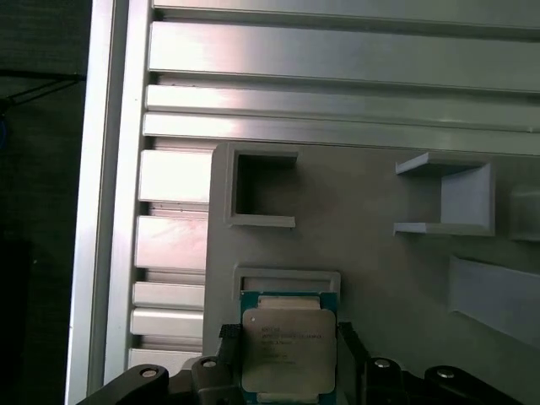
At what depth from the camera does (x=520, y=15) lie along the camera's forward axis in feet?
0.67

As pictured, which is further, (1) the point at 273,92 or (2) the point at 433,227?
(1) the point at 273,92

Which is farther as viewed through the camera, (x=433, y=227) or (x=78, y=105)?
(x=78, y=105)

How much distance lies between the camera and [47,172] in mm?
1067

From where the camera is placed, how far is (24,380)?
1032 mm

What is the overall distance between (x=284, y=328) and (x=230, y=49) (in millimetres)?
163

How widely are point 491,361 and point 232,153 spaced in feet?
0.62

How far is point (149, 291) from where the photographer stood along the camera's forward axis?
0.20m

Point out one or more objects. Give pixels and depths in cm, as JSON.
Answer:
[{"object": "cpu", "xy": [288, 355], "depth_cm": 14.9}]

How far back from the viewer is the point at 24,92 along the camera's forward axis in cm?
97.4

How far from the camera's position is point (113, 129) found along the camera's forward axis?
204 mm

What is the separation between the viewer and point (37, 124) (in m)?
1.08

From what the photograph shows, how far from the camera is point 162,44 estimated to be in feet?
0.67

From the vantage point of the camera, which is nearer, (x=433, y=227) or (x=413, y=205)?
(x=433, y=227)

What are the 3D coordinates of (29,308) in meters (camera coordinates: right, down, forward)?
(-0.746, 0.320, 1.036)

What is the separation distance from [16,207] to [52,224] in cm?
13.3

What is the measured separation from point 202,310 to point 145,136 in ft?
0.36

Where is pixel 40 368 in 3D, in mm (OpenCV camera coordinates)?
(-711, 506, 1032)
